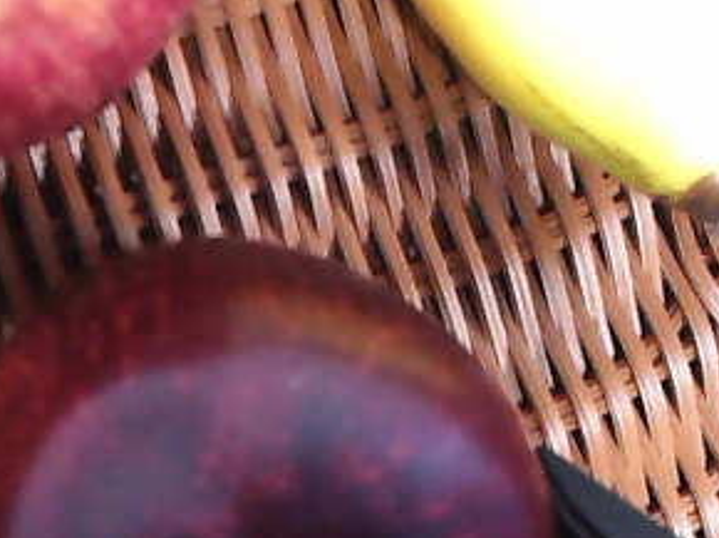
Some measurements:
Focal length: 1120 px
- whether the dark maroon plum near <249, 536> is farther from the viewer than the spot at <445, 95>
A. Yes
B. No
- B
- Kindly provide the distance between the spot at <487, 402> and the spot at <569, 479>. [cm] A rough figure will do.
- 2 centimetres
- When you look at this picture and think about how far things are from the camera, which would you say is nearer, the spot at <375, 1> or the spot at <487, 402>?
A. the spot at <375, 1>
B. the spot at <487, 402>
- B
- I want to know how far the spot at <291, 117> is from the camera.
A. 9 centimetres
B. 5 centimetres
C. 28 centimetres
D. 15 centimetres
- D
